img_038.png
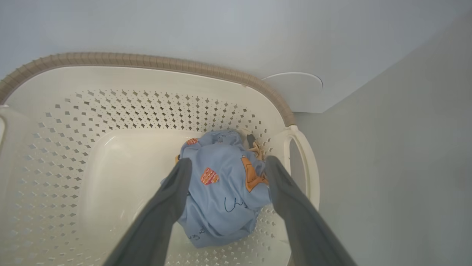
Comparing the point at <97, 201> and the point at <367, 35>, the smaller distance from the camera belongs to the point at <367, 35>.
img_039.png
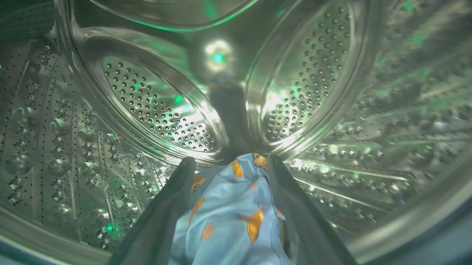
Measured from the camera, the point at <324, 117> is 0.343 m away.
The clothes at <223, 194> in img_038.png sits 0.195 m from the camera.
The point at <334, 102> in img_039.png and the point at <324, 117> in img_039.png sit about 0.032 m from each other.
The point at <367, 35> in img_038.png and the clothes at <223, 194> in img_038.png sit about 0.211 m from each other.
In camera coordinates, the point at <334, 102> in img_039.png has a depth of 0.328 m.
